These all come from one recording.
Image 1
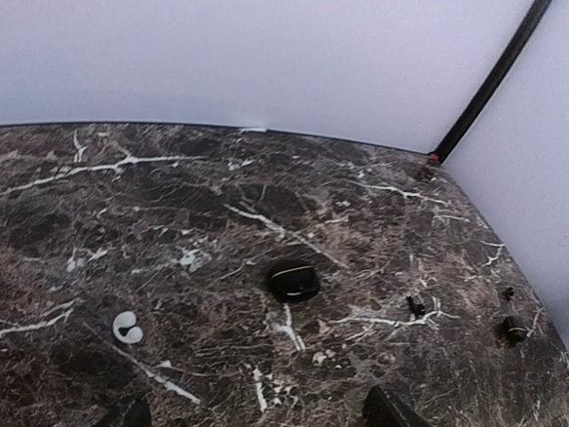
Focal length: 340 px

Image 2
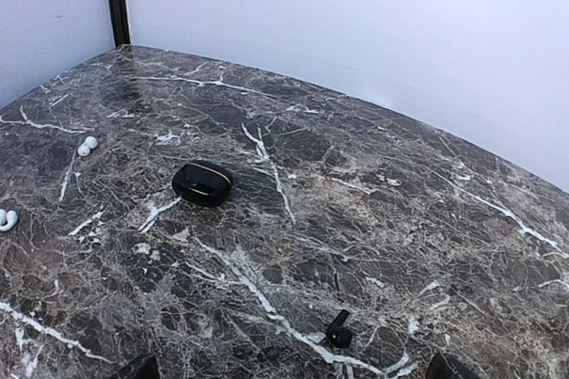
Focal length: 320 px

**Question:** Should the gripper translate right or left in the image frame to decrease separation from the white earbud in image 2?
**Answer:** Left.

